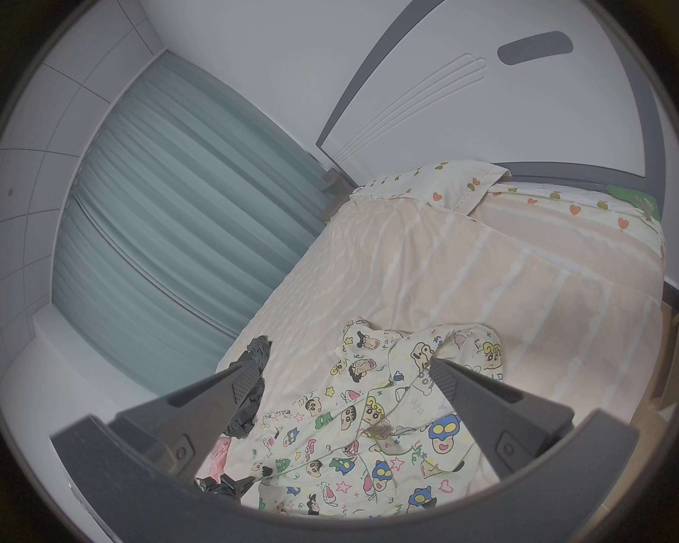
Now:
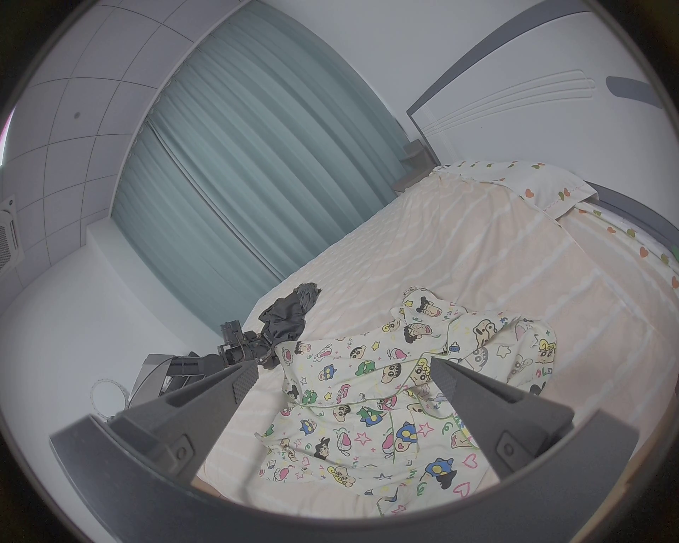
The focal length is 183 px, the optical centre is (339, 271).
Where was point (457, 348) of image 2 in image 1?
[401, 376]
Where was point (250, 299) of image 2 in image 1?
[210, 365]
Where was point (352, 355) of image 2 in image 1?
[310, 409]
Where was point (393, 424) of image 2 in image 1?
[366, 465]
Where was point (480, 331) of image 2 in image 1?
[417, 355]
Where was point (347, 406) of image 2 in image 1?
[318, 461]
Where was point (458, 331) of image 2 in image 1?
[398, 359]
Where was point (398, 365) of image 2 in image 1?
[352, 407]
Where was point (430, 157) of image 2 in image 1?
[348, 182]
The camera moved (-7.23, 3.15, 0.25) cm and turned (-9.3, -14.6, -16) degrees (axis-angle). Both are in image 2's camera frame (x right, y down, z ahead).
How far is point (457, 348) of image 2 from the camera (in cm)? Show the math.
Same point in image 1: (401, 376)
Lens distortion: too large to triangulate
Depth by eye ≈ 25.8 cm
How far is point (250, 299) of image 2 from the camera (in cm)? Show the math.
Same point in image 1: (210, 365)
Lens distortion: too large to triangulate
Depth by eye ≈ 202.6 cm
